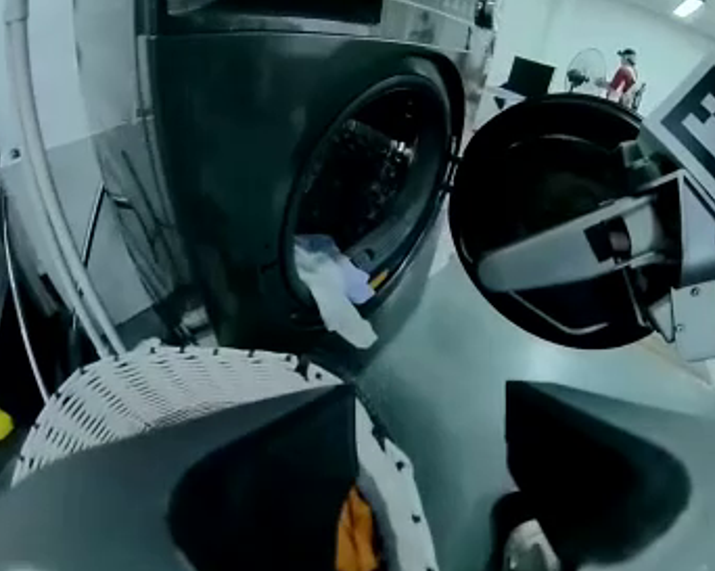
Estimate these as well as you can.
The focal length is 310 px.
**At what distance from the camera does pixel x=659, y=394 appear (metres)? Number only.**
0.717

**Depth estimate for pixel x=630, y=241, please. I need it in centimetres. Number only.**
12.5

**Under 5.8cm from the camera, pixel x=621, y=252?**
No.

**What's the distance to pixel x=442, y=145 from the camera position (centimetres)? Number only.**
55.1

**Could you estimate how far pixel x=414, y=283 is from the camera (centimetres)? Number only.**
81.7

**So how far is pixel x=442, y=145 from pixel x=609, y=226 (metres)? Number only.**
0.488

